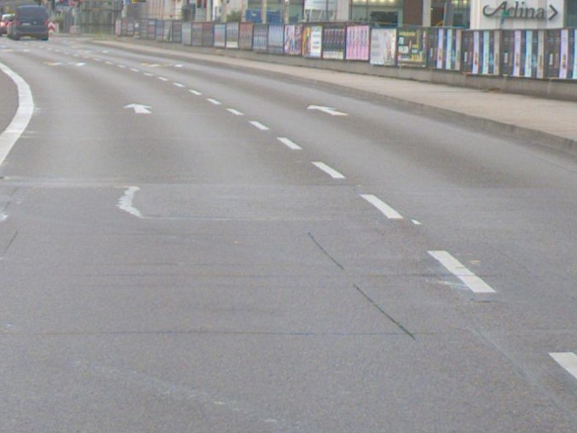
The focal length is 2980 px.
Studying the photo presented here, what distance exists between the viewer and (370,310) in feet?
50.5

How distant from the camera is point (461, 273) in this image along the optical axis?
17.6 metres

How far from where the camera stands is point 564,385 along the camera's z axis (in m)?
12.4

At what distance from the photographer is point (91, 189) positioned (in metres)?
25.1
